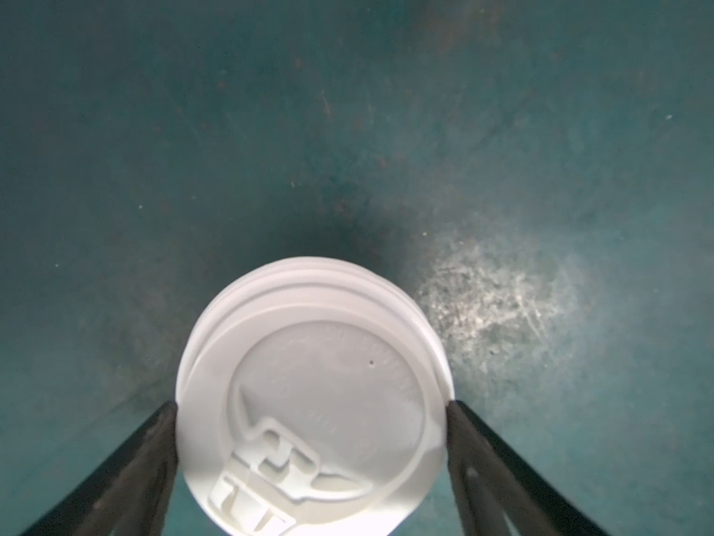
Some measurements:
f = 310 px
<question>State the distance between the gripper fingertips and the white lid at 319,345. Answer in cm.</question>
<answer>3.2 centimetres</answer>
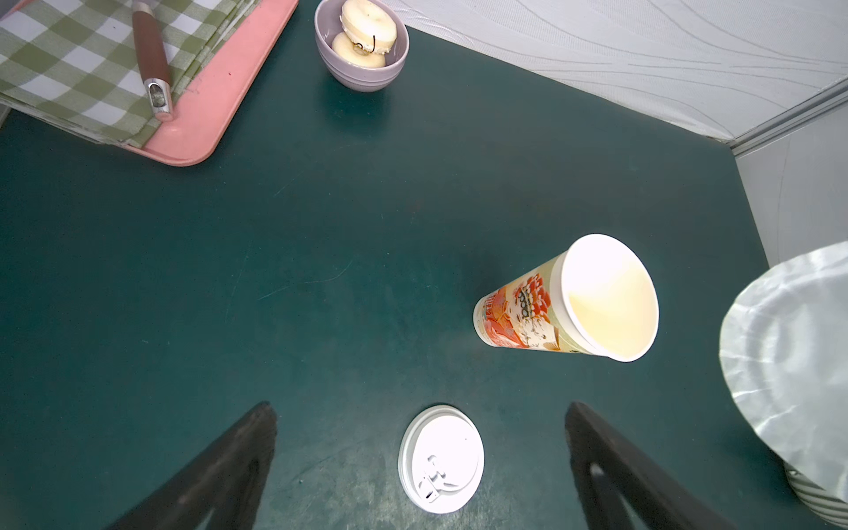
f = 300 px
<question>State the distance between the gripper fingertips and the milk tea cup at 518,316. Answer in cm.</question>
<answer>19.2 centimetres</answer>
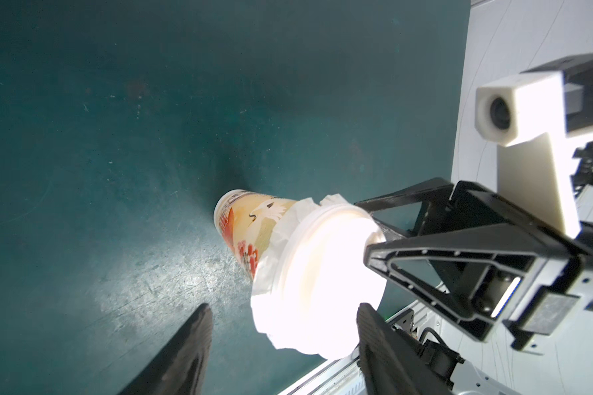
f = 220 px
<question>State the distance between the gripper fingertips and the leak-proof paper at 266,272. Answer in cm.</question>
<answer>3.1 centimetres</answer>
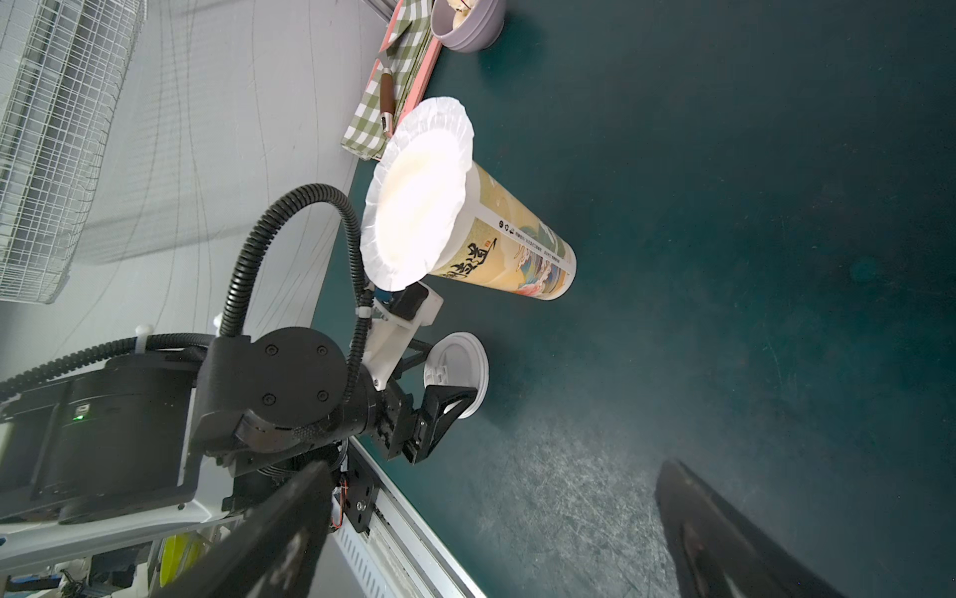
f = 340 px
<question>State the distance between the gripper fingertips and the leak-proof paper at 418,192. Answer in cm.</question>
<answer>17.2 centimetres</answer>
